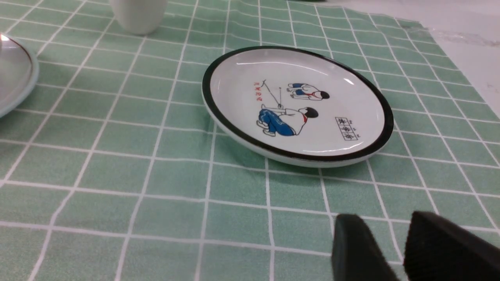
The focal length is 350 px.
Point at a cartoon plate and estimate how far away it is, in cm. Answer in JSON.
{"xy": [292, 104], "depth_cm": 37.4}
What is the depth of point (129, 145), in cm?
30.1
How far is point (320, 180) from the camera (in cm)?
30.8
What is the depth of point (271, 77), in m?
0.403
